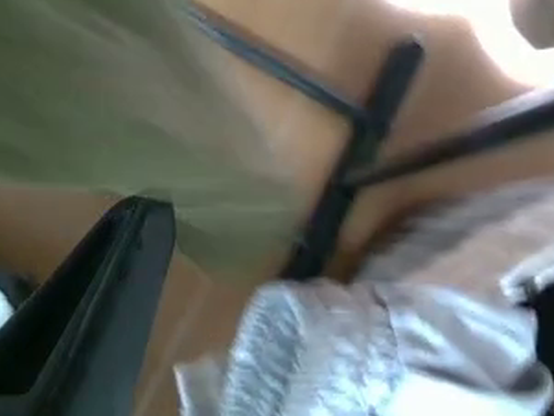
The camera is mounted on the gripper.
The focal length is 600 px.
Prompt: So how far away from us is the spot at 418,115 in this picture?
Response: 0.776 meters

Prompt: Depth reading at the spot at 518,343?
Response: 0.246 meters

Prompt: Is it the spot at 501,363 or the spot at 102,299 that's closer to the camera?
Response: the spot at 102,299

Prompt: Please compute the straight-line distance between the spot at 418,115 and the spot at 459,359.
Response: 0.598 meters

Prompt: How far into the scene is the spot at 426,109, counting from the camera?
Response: 0.777 meters

